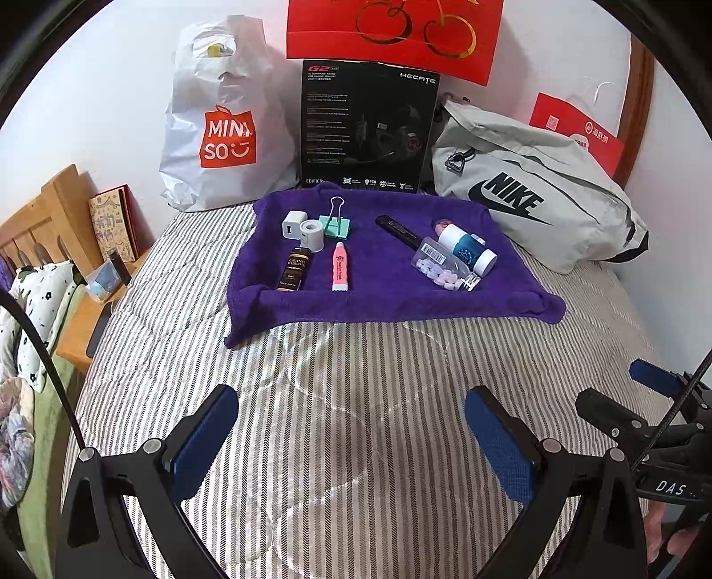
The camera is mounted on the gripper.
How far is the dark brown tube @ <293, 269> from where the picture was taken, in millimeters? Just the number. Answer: 293
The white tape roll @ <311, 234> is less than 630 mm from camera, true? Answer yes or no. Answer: Yes.
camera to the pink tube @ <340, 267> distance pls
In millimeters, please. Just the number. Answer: 298
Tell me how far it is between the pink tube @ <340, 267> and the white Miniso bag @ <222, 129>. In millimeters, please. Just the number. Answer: 257
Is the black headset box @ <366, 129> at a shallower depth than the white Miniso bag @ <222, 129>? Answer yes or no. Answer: No.
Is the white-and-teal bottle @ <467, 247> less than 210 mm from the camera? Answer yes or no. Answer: No.
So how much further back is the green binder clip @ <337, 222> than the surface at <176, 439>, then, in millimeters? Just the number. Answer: 277
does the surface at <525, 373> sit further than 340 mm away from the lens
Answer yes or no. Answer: No.
